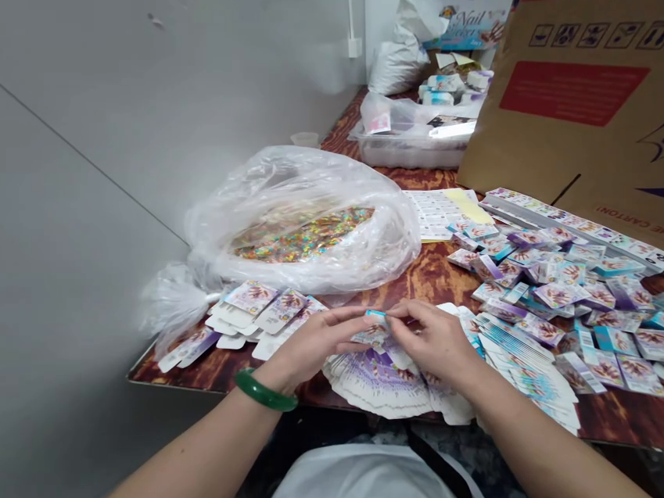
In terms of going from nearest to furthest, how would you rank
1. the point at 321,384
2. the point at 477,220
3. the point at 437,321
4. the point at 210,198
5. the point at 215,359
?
the point at 437,321
the point at 321,384
the point at 215,359
the point at 210,198
the point at 477,220

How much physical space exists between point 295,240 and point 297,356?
0.339 m

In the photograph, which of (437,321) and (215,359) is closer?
(437,321)

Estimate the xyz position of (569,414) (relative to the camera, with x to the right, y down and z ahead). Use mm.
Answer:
(290, 270, 257)

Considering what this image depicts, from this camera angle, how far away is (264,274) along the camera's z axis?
0.426 meters

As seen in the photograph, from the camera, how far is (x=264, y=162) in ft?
1.477

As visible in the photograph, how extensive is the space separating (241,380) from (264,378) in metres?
0.024

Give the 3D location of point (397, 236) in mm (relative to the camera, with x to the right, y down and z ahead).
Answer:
(123, -30, 449)

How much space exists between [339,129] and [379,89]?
0.713m

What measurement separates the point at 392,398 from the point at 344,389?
6.1 centimetres

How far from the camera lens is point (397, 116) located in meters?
0.802

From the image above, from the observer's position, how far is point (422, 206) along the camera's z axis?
0.604 m

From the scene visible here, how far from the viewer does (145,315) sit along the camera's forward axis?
41.7cm

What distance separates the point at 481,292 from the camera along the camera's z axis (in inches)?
15.55

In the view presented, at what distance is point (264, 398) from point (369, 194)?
0.415 metres

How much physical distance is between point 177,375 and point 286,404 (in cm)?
23.7

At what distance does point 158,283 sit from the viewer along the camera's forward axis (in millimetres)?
404

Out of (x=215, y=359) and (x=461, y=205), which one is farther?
(x=461, y=205)

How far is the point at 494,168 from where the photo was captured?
0.569 m

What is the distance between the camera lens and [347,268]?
0.434 metres

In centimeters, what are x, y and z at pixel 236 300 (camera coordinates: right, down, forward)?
(-13.6, 10.0, 37.8)

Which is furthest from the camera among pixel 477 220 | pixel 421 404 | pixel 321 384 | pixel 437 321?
pixel 477 220

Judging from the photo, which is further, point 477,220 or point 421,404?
point 477,220
